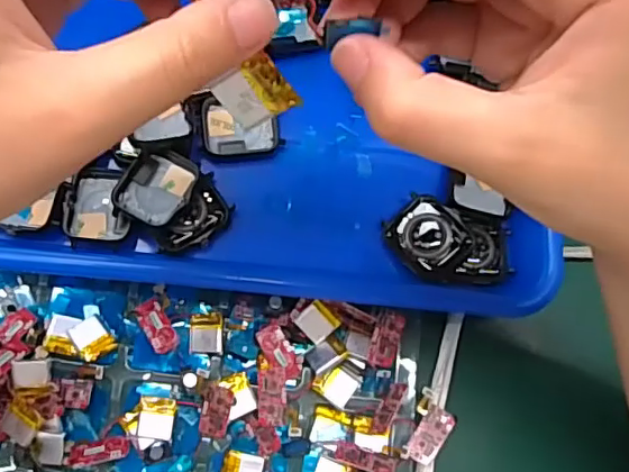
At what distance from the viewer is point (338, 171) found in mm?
353

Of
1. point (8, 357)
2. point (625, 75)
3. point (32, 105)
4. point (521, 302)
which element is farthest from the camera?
point (521, 302)

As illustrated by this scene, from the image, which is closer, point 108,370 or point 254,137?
point 108,370

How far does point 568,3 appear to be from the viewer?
0.16 metres

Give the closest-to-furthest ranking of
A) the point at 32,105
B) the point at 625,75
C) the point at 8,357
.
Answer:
the point at 32,105 → the point at 625,75 → the point at 8,357

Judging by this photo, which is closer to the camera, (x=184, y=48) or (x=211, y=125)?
(x=184, y=48)

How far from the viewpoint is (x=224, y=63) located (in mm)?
149

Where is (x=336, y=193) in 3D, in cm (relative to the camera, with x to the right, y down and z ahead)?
(1.1, -2.3, 35.1)

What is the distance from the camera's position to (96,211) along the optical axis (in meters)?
0.33

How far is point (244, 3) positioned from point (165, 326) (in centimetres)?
21.8

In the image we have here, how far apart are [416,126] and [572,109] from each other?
0.123 feet

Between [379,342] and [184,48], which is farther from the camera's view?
[379,342]

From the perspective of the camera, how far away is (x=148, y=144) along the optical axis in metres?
0.32

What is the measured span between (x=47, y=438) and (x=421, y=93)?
0.26 m

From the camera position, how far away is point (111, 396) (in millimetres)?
315

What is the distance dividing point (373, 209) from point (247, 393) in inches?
4.71

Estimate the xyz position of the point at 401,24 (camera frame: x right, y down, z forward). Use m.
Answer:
(0.025, -0.063, 0.189)

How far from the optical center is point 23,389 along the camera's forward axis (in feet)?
0.98

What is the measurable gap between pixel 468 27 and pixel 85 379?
24.0cm

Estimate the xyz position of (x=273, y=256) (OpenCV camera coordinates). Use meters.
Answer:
(-0.024, 0.011, 0.346)

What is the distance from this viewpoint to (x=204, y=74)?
145mm

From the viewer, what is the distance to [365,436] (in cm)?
32.5

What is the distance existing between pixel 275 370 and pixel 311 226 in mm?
81
